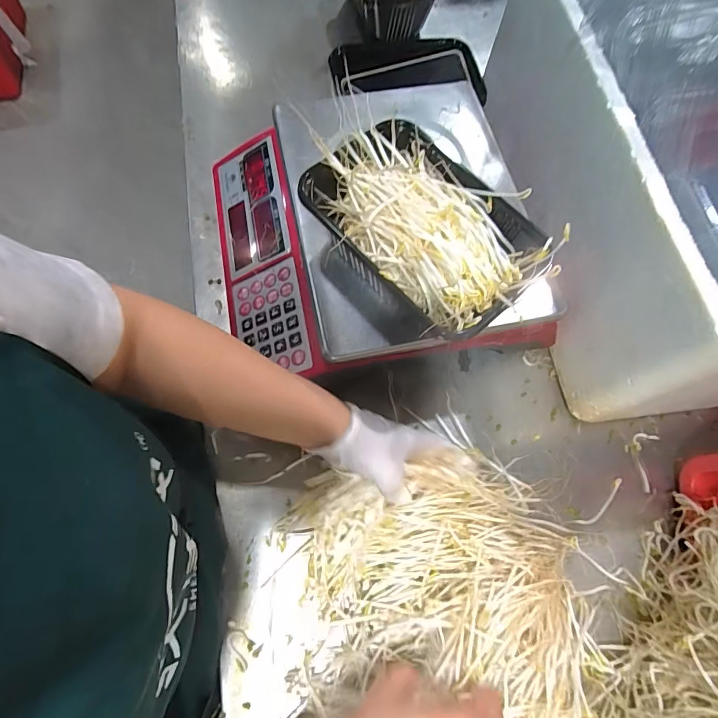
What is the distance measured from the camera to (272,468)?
0.418 metres

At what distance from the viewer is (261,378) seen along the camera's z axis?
33.3cm

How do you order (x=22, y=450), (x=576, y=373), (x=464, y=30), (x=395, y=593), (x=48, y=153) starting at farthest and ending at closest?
(x=48, y=153) → (x=464, y=30) → (x=576, y=373) → (x=395, y=593) → (x=22, y=450)

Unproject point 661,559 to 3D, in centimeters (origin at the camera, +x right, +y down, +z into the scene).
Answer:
(28.8, 19.1, 40.4)

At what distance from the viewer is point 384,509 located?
0.389 meters

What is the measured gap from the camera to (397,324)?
14.06 inches

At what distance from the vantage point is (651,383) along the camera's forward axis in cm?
33.8

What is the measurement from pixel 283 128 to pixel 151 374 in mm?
287

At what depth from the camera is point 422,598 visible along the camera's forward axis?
37.7 cm

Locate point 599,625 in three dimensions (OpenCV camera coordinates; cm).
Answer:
(21.7, 24.0, 38.2)

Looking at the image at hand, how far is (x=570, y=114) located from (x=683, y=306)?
0.216 meters

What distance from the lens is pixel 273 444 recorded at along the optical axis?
0.426 metres

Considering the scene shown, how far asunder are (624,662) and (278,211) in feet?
1.727

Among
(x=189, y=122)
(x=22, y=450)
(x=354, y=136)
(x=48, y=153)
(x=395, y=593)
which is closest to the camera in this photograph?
(x=22, y=450)

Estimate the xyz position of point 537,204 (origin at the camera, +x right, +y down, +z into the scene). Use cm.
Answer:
(19.3, -16.7, 45.9)

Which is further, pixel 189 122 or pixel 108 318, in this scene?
pixel 189 122

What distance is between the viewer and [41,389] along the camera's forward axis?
0.682ft

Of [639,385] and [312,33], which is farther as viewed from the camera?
[312,33]

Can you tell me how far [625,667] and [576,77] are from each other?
1.688ft

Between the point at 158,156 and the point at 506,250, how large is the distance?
184.7 cm

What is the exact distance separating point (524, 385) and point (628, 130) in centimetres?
24.8

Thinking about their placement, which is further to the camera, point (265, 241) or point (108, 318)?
point (265, 241)

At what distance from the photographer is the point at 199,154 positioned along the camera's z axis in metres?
0.562
